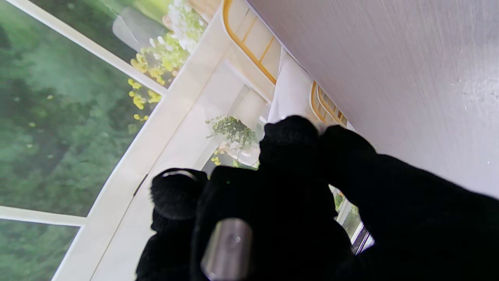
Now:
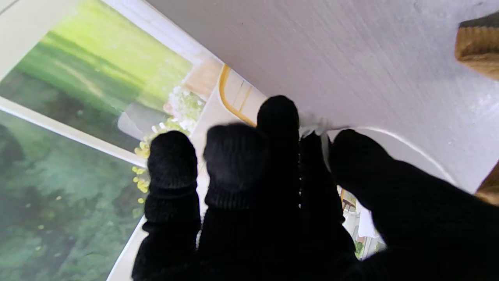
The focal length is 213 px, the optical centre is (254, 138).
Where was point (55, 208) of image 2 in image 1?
[47, 108]
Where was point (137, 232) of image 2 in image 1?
[131, 149]
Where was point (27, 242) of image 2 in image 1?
[17, 137]
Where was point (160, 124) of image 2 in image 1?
[159, 38]
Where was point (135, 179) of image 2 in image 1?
[130, 93]
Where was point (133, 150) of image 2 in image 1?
[129, 61]
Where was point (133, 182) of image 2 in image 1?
[128, 95]
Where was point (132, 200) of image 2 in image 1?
[127, 114]
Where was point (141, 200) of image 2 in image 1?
[137, 116]
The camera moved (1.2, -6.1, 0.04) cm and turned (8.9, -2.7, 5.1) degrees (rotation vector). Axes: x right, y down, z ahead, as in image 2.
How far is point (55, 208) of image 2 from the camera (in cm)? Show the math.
Match in image 1: (47, 108)
Lens distortion: small
Without the rotation = (47, 108) rotated by (-8.9, 2.7, -5.1) degrees = (66, 159)
Shift in y = 159 - 208 = -49 px
Pixels from centre = 159 - 138 = 21 px
Depth = (focal length · move down - pixels from centre · move ahead) / shift = (213 · (-6.1) - 21 · 0.04) / (-49) = (-1299.3 - 0.84) / (-49) = -1300.14 / (-49) = 26.5 cm
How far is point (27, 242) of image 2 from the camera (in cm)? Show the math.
Match in image 1: (17, 137)
Lens distortion: too large to triangulate
Depth by eye ≈ 24.3 cm
